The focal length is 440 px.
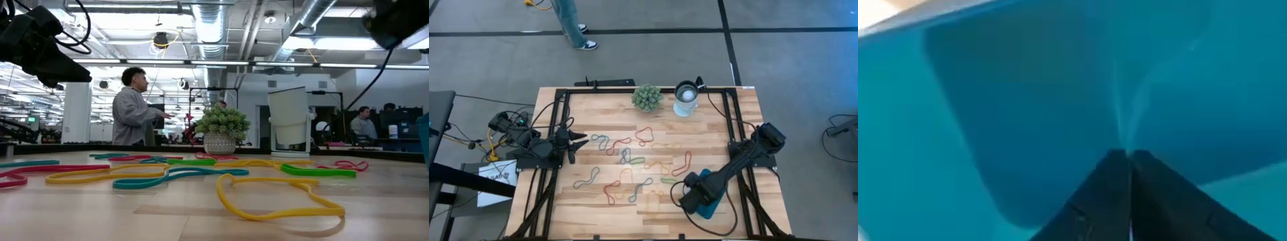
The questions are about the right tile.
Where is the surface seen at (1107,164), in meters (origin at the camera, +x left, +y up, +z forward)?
(-0.008, -0.009, 0.097)

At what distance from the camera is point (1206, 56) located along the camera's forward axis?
164 mm

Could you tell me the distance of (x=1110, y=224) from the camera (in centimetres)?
6.9

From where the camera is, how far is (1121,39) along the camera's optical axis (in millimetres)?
159

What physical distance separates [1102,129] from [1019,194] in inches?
1.78

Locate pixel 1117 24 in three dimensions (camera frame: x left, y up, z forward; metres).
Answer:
(-0.016, 0.034, 0.156)

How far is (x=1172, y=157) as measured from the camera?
185mm

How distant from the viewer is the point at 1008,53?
0.16m

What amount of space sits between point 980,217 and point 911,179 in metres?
0.04

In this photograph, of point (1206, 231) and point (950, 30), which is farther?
point (950, 30)

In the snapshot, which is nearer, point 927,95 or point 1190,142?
point 927,95

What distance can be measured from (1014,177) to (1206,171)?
81 mm

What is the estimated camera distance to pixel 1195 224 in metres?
0.07

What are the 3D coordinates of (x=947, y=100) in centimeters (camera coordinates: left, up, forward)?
(4.6, 0.7, 16.4)

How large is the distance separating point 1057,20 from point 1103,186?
84 millimetres

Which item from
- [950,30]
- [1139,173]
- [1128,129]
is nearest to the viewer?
[1139,173]

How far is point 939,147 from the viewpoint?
15.6 cm

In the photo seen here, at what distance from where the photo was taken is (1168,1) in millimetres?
153

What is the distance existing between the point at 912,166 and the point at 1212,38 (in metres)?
0.11

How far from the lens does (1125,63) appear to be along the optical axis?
0.16 metres

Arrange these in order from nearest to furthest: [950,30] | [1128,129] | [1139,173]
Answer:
1. [1139,173]
2. [950,30]
3. [1128,129]

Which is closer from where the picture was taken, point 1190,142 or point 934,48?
point 934,48
